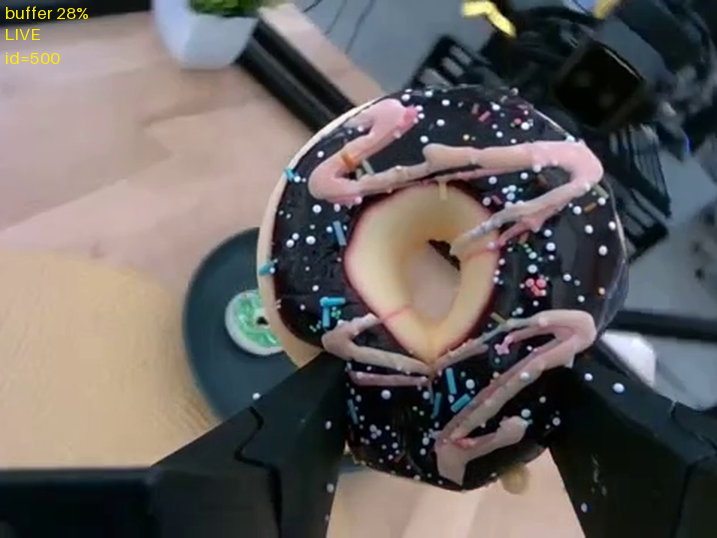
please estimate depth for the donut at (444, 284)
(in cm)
9.7

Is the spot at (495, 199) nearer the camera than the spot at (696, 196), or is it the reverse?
spot at (495, 199)

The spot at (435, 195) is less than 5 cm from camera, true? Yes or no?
no

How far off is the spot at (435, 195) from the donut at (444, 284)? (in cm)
1.8

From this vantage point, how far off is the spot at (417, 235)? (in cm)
9.7

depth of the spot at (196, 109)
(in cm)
45.5

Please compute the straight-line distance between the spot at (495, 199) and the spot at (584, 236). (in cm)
1.7

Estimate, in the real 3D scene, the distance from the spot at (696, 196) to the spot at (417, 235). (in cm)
99.1

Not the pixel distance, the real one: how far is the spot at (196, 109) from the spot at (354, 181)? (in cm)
40.8

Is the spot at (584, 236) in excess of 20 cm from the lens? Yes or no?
no

